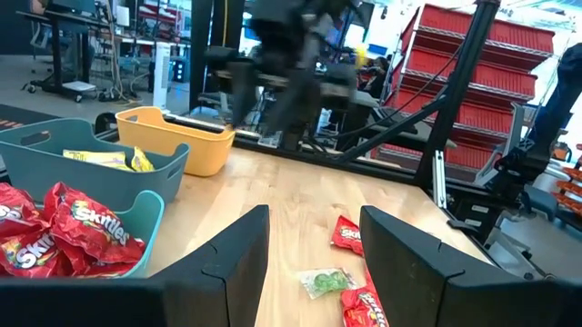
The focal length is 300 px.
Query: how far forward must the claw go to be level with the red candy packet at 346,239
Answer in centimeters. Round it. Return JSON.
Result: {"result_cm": 27}
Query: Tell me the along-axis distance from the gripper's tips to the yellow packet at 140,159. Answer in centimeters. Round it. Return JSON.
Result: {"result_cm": 29}
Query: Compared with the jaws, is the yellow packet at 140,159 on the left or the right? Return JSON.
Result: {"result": "left"}
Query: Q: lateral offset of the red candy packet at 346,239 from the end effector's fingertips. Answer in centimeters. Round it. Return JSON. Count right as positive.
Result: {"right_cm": 7}
